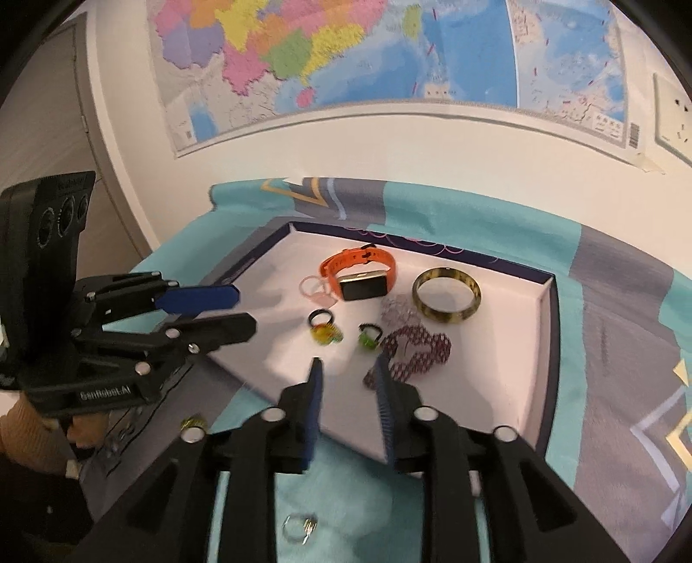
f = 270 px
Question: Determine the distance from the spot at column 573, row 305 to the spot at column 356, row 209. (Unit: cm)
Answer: 30.2 centimeters

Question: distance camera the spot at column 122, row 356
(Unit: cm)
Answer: 8.9 centimeters

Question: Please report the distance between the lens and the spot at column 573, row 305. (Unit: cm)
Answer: 18.0 centimeters

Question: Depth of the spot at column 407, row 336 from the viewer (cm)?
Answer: 18.3 centimeters

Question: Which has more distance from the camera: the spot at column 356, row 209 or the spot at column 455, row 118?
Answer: the spot at column 356, row 209

